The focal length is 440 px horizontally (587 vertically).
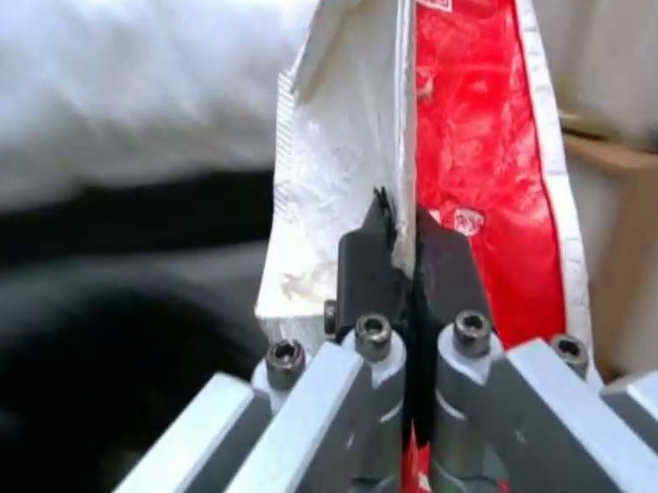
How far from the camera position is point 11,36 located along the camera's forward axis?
1.702 feet

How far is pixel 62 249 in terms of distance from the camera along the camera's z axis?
0.675m

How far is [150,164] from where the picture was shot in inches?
26.28

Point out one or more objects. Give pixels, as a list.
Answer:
- red-and-white wrapper (470, 125)

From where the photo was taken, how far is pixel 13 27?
0.518 meters

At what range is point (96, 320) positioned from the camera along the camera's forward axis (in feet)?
2.313

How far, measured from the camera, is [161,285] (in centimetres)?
73.2

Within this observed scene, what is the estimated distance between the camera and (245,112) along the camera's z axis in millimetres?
714

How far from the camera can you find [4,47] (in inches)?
20.34

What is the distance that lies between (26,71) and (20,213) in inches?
6.22

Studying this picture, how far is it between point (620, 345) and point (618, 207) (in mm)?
384

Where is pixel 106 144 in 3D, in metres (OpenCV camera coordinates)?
(-0.304, -0.106, 0.614)

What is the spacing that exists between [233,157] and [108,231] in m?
0.209

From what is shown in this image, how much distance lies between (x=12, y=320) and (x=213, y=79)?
15.35 inches

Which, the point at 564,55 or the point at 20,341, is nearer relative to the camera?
the point at 20,341

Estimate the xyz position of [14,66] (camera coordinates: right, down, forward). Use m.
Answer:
(-0.366, -0.159, 0.525)

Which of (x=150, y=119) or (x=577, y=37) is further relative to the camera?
(x=577, y=37)

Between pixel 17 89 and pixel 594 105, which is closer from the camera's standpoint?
pixel 17 89
